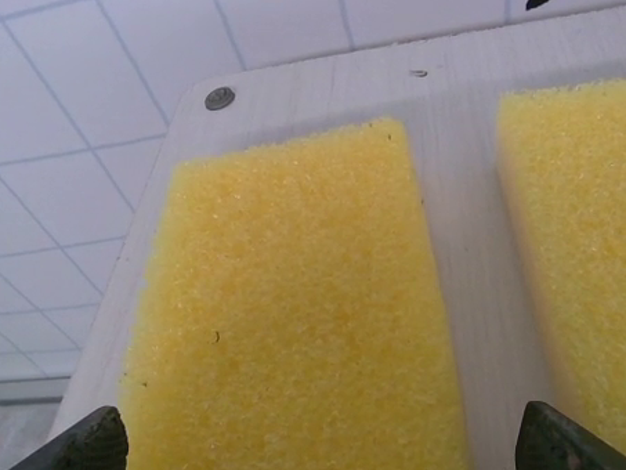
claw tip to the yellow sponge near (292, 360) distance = 2.2cm.
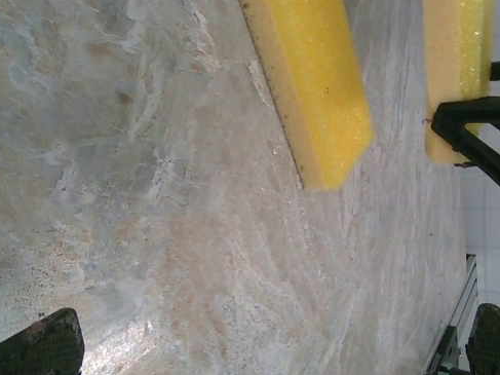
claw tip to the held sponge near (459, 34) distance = 14.4cm.
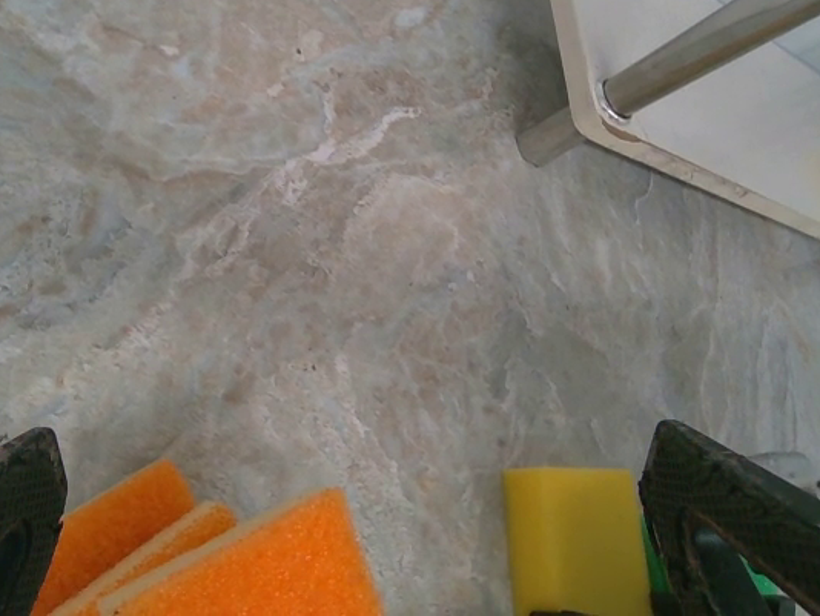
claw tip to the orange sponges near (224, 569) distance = 8.6cm.
